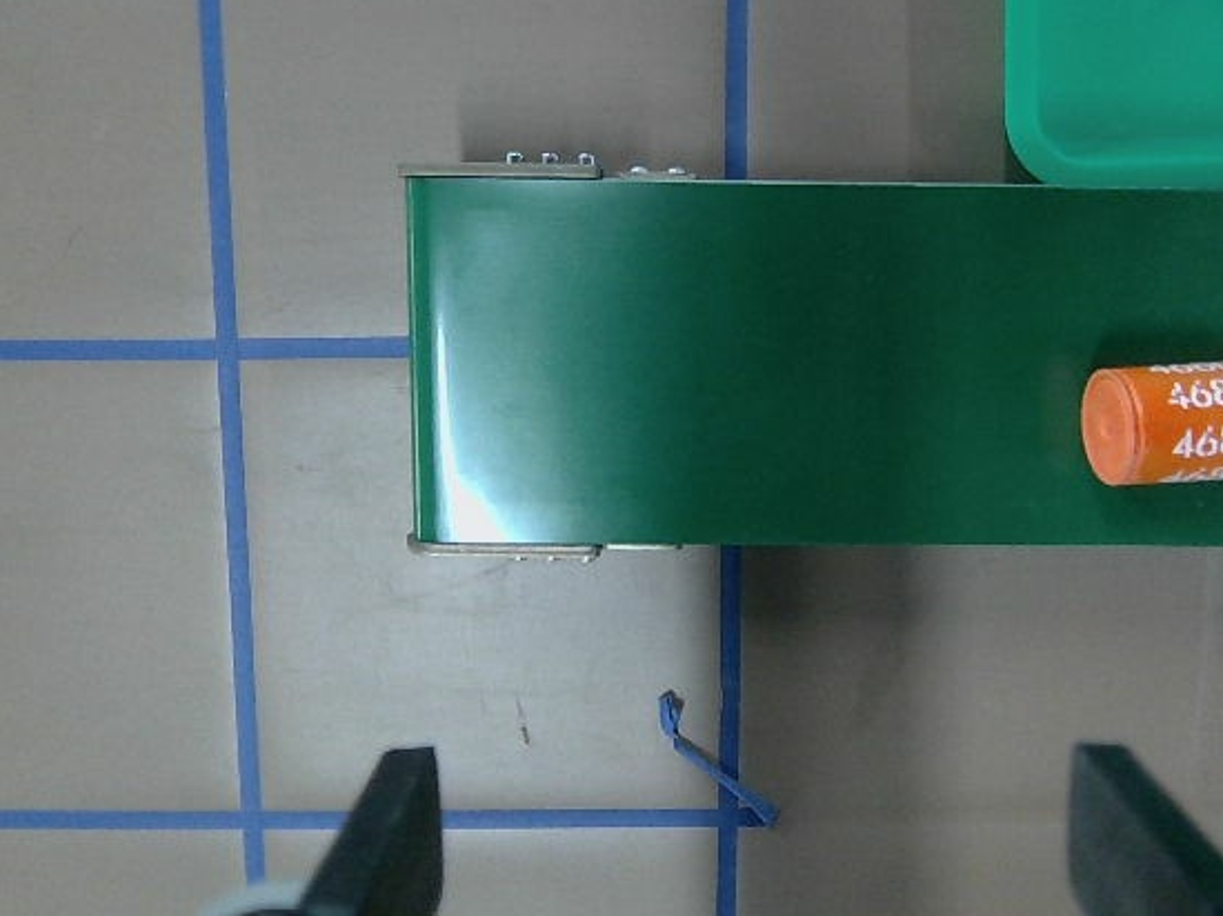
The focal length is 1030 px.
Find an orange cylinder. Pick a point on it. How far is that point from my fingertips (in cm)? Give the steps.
Where the fingertips would meet: pixel (759, 756), depth ≈ 16.0 cm
Orange cylinder: pixel (1215, 421), depth ≈ 37.9 cm
Forward = object depth - fingertip depth = 37.9 - 16.0 = 21.9 cm
Right of the fingertips ≈ 18.5 cm
Down from the fingertips ≈ -4.4 cm
Total distance = sqrt(forward^2 + right^2 + down^2) = sqrt(21.9^2 + 18.5^2 + (-4.4)^2) = 29.0 cm
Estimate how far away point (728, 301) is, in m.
0.415
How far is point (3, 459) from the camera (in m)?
0.491
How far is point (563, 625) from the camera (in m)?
0.507
